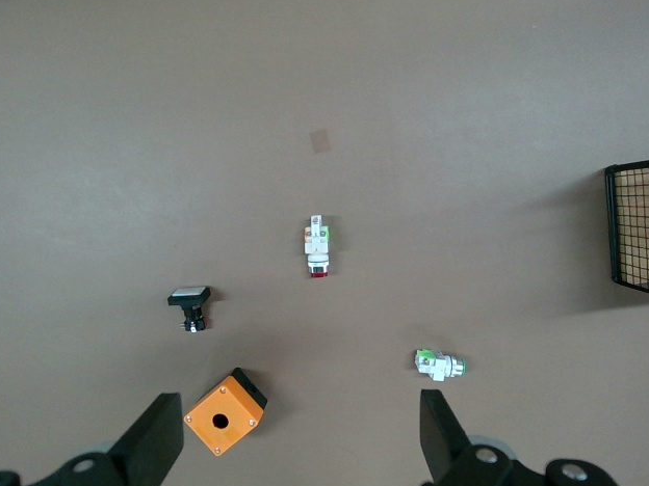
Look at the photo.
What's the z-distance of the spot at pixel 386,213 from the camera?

54.8 centimetres

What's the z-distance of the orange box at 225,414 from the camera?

52.6 centimetres

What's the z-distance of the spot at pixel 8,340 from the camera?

60.7 centimetres

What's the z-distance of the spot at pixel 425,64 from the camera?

52.6 centimetres

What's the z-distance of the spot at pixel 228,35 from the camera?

54.1 centimetres

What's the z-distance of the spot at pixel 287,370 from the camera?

57.9 centimetres

